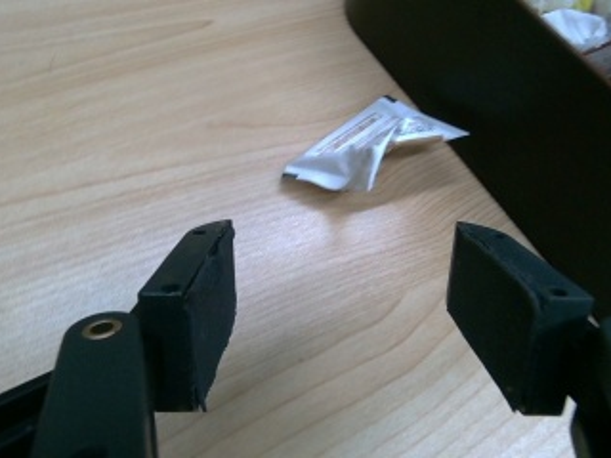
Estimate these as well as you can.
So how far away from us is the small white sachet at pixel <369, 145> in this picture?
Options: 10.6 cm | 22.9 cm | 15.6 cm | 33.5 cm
15.6 cm
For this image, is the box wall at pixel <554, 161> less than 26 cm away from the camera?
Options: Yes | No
Yes
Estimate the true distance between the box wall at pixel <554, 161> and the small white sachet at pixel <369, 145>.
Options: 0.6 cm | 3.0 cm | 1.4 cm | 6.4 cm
6.4 cm
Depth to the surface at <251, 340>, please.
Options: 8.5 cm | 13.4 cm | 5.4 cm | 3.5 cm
13.4 cm
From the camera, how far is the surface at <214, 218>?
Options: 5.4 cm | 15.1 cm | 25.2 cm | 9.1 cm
15.1 cm
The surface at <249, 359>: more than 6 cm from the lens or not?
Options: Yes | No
Yes
